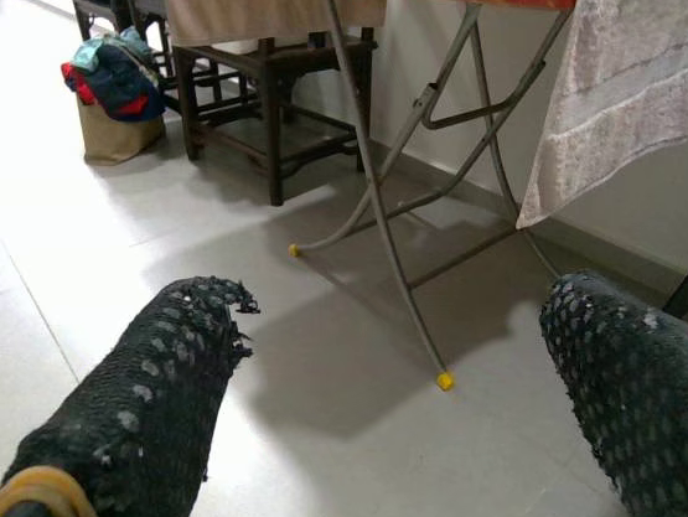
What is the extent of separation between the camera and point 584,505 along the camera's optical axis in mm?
806

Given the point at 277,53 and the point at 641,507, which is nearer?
the point at 641,507

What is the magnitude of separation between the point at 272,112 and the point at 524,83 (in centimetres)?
64.8

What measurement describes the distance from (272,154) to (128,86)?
0.575 meters

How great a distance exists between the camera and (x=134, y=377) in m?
0.066

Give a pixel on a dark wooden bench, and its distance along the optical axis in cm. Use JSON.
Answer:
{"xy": [254, 72], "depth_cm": 130.0}

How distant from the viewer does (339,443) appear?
889mm

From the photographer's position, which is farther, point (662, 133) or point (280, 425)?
point (280, 425)

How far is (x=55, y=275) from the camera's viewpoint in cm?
124.4

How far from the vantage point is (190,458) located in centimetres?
7.1

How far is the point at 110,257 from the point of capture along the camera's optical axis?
130.7 cm

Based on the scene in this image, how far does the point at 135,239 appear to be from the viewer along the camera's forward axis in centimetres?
136.9

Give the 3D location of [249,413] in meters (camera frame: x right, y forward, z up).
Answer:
(-0.173, 0.938, -0.286)

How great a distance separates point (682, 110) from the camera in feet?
2.227

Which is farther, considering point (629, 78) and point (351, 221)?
point (351, 221)

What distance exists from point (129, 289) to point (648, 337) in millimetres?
1260

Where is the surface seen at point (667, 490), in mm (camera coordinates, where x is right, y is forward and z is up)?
(42, 66, -30)

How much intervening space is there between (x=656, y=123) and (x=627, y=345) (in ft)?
2.310
